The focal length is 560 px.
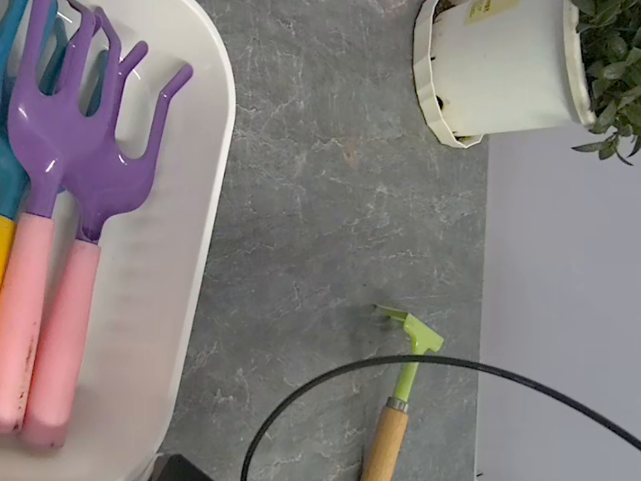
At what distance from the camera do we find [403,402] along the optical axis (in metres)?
0.54

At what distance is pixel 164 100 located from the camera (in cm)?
32.1

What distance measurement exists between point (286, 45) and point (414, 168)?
0.723ft

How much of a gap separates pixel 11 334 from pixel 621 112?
0.54 metres

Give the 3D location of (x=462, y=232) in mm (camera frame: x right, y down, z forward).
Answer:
(153, -8, 725)

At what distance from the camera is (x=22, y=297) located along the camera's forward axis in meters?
0.24

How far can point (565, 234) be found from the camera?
0.81 metres

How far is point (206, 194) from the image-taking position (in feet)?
0.99

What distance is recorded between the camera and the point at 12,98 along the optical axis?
227mm

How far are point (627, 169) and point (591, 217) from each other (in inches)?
2.46

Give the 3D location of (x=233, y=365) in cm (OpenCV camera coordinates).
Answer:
(-6.4, 8.4, 40.0)

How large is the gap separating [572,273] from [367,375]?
369 millimetres

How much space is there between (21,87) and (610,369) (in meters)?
0.73

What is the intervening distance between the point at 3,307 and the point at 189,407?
16.1cm

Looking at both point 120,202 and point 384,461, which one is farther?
point 384,461

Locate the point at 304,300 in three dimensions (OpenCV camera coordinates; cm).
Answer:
(-1.7, 4.6, 47.1)

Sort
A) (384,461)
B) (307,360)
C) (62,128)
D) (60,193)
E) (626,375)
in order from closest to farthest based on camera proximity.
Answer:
(62,128) < (60,193) < (307,360) < (384,461) < (626,375)

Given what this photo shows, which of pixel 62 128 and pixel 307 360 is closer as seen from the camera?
pixel 62 128

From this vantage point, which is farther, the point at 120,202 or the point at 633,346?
the point at 633,346

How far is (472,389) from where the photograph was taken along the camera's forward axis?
73.6 centimetres

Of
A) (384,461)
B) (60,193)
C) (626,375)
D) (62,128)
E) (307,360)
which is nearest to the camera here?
(62,128)

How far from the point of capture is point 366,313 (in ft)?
1.80

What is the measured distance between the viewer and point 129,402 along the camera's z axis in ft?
0.94
